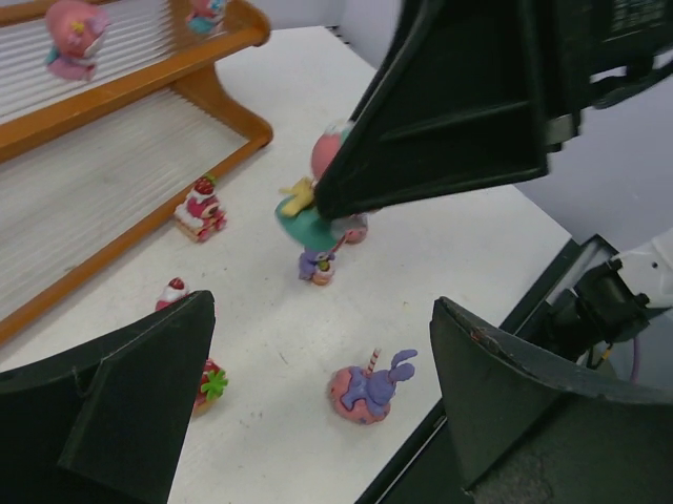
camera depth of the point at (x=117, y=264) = 0.426 m.
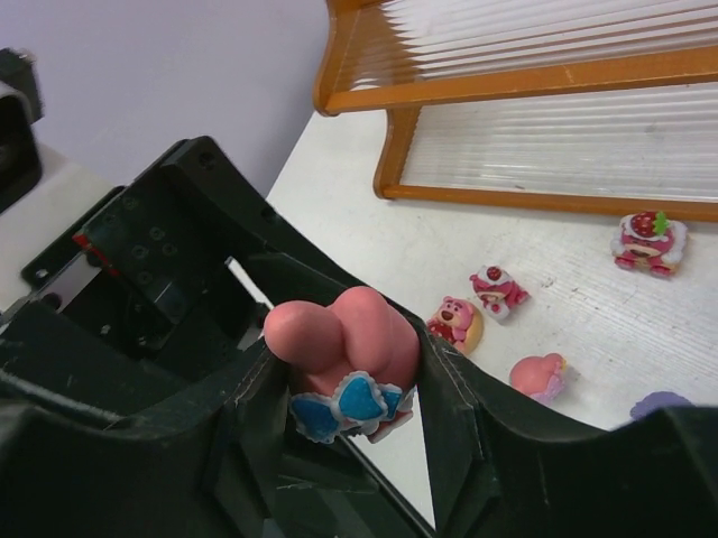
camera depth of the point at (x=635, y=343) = 0.371 m.
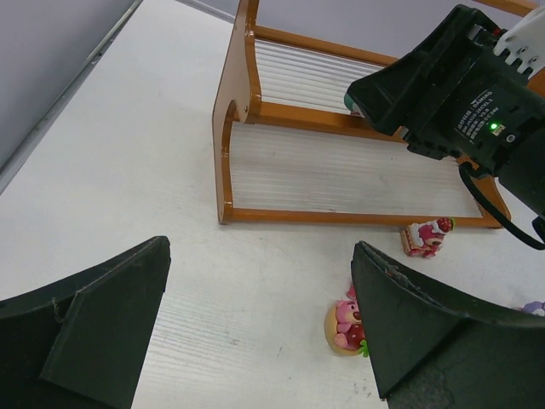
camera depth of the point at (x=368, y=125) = 0.362 m.
